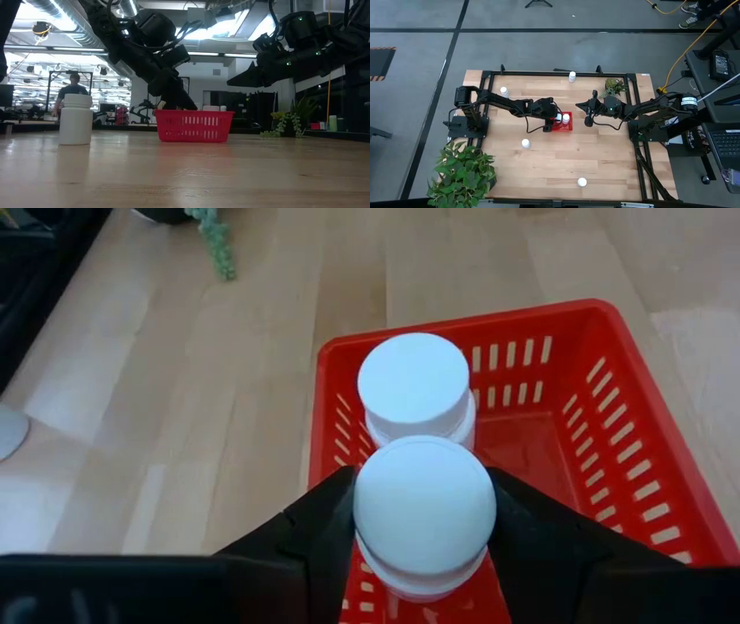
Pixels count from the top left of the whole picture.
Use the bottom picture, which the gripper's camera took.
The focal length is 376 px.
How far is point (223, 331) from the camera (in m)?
0.26
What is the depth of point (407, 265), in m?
0.26
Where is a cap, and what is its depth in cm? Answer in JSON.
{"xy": [424, 499], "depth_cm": 9.2}
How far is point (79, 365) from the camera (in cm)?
27.3
